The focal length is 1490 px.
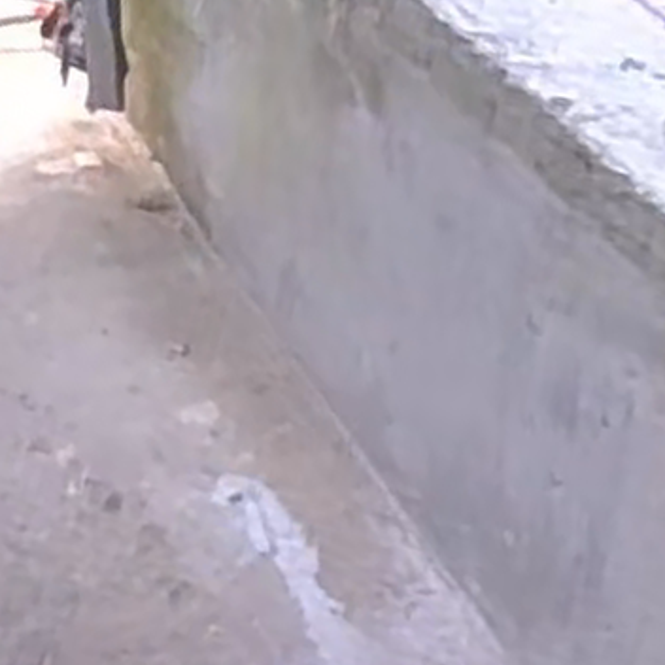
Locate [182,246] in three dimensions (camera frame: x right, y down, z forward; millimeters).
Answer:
(-140, -80, 1376)

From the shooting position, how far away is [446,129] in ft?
3.005

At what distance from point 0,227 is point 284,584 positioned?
1.684 ft

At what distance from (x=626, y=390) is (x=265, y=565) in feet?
1.187

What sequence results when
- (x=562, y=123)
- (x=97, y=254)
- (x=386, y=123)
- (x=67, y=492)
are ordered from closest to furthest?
(x=562, y=123)
(x=386, y=123)
(x=67, y=492)
(x=97, y=254)

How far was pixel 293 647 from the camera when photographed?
40.02 inches

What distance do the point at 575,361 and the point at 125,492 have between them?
16.41 inches

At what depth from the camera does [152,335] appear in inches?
50.06

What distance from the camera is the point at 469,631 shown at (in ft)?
3.376

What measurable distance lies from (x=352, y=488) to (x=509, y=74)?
40.3cm

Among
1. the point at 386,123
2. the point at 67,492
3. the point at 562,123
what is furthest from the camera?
the point at 67,492

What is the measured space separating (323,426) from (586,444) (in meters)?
0.361

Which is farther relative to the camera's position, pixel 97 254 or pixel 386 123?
pixel 97 254

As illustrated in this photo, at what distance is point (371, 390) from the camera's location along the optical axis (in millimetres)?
1123

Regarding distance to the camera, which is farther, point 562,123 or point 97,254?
point 97,254

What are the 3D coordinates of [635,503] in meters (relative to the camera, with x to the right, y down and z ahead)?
(0.167, 0.094, 0.829)

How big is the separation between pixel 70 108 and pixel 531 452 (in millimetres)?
811

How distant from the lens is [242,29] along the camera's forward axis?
1213 millimetres

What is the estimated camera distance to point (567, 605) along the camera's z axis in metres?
0.923

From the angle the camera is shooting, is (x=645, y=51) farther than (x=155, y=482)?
No

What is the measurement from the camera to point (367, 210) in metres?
1.051

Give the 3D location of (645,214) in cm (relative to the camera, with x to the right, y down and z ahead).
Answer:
(15.7, -6.0, 75.6)

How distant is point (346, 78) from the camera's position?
104.0cm
